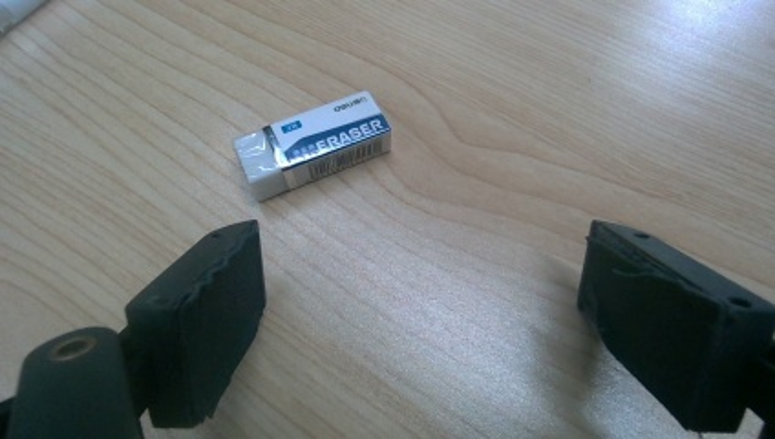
The eraser: how wide? Answer in a sentence. -> A gripper closing on the eraser needs an opening of about 0.8 inches.
How far does the eraser extend at its longest? Answer in a sentence. -> At its longest, the eraser measures roughly 1.7 inches.
